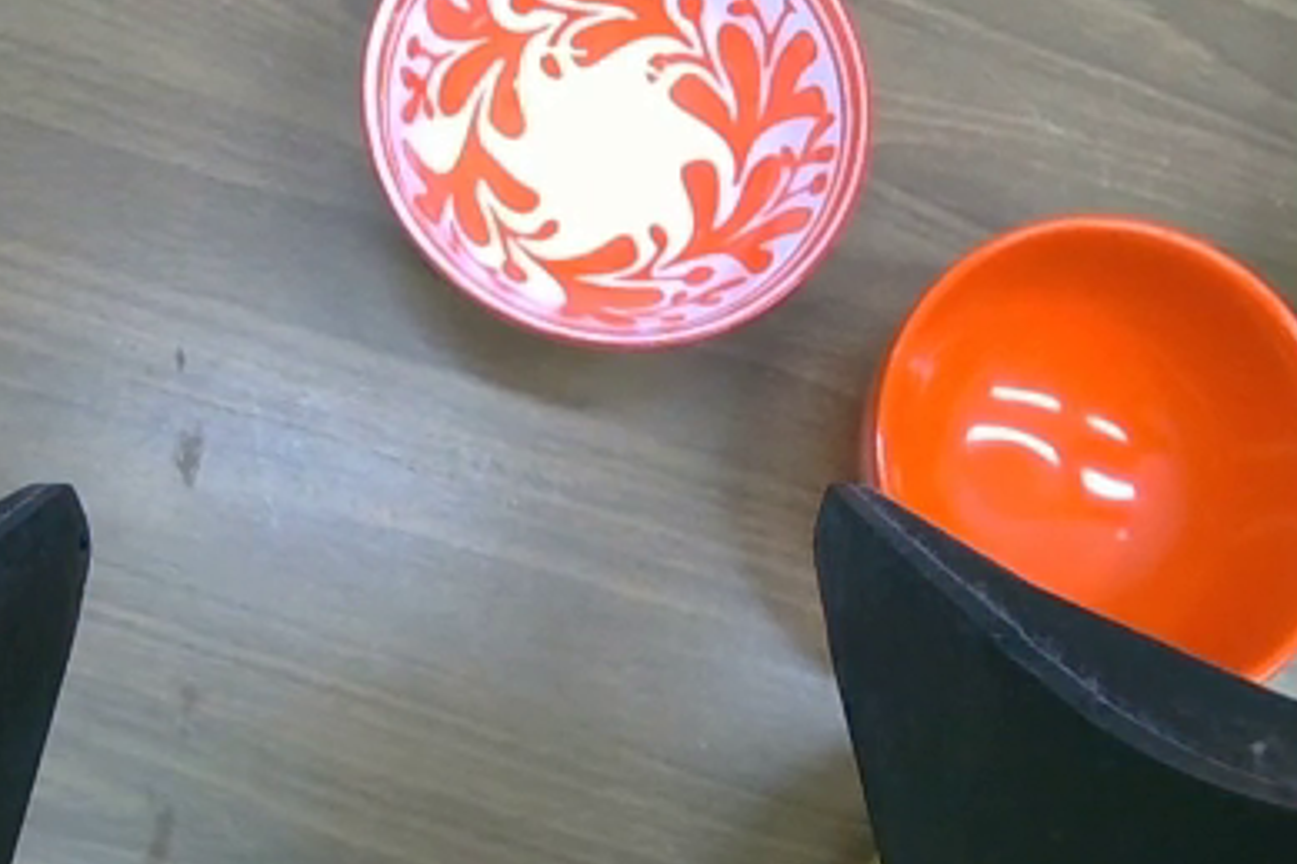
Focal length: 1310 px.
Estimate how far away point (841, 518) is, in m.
0.142
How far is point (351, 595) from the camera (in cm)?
32.2
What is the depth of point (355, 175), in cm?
34.3
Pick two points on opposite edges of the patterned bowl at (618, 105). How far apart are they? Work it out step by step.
Physical size ≈ 11.5 cm
Edges: (361, 105), (871, 105)
Size in the image = 871 - 361 = 510 px
